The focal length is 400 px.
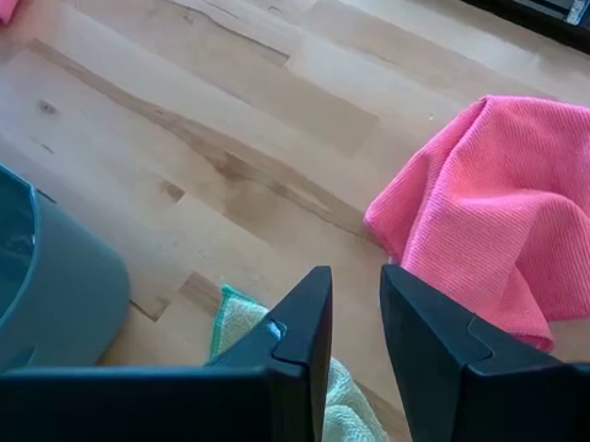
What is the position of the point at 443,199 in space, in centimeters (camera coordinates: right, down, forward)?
(8.9, -1.3, 23.6)

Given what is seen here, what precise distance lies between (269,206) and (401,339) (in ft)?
0.72

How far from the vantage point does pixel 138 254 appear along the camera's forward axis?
0.30 m

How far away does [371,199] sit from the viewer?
11.47 inches

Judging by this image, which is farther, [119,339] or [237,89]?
[237,89]

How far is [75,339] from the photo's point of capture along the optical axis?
23.3 centimetres

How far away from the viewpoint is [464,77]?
31.4cm

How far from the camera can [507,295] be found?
0.24 m

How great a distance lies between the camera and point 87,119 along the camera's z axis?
346mm

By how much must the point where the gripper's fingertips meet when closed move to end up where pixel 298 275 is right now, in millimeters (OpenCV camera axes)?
(-16, 20, 172)

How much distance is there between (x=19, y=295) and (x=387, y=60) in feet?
0.97

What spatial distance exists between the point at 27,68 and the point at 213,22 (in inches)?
6.69

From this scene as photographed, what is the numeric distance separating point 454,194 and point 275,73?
0.606 feet

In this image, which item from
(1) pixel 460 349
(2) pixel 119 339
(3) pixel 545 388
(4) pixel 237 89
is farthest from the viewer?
(4) pixel 237 89

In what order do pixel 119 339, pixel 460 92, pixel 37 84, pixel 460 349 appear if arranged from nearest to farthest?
1. pixel 460 349
2. pixel 119 339
3. pixel 460 92
4. pixel 37 84

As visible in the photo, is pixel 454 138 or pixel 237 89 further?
pixel 237 89

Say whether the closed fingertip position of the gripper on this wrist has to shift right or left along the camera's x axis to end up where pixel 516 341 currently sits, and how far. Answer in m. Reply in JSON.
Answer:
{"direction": "right", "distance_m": 0.018}

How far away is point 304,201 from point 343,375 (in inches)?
4.83

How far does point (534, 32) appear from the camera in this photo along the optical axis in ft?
1.05

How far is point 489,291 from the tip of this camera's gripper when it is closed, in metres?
0.16

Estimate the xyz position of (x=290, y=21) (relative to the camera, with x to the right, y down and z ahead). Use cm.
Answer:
(-0.3, -17.6, 35.3)

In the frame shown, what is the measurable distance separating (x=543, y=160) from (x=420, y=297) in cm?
22.4

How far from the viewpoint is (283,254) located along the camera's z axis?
0.941 ft

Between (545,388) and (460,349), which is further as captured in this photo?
(460,349)

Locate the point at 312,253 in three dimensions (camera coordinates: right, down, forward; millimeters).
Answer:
(13, 23, 284)

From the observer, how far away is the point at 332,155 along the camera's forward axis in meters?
0.31

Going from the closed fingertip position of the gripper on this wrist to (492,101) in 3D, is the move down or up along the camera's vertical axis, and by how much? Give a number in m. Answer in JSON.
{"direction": "up", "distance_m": 0.094}
